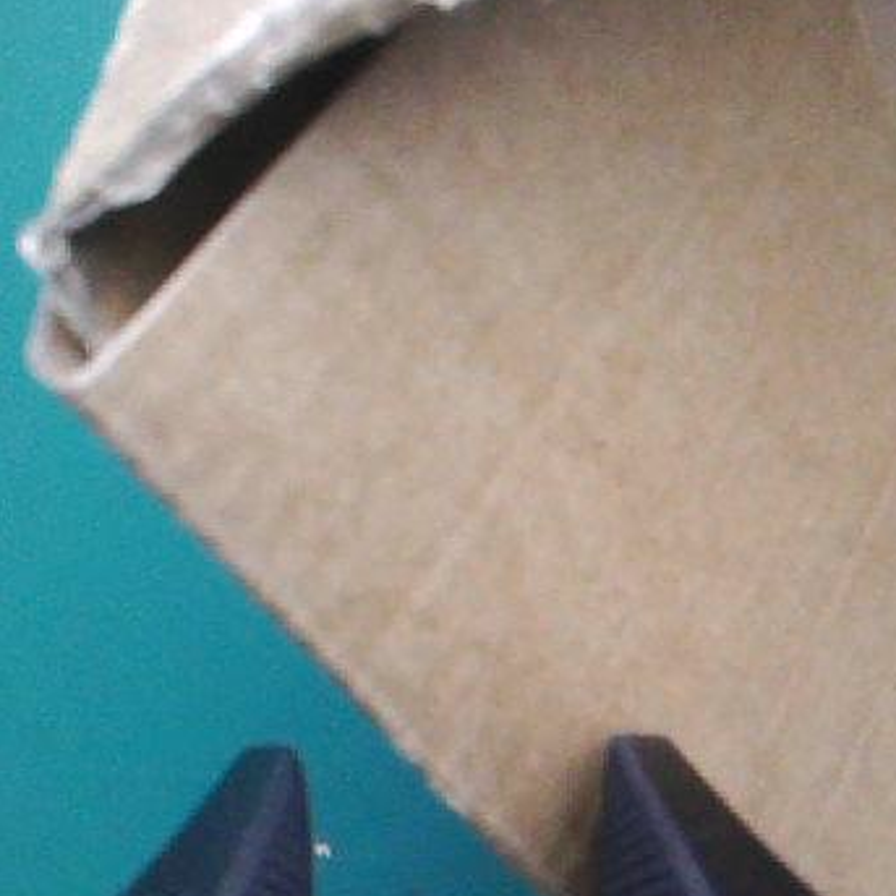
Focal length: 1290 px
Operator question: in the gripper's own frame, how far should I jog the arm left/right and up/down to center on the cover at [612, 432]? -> right by 1.6 cm; up by 3.1 cm
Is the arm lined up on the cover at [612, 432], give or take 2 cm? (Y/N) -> N
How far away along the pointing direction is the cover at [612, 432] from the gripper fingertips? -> 2.8 cm
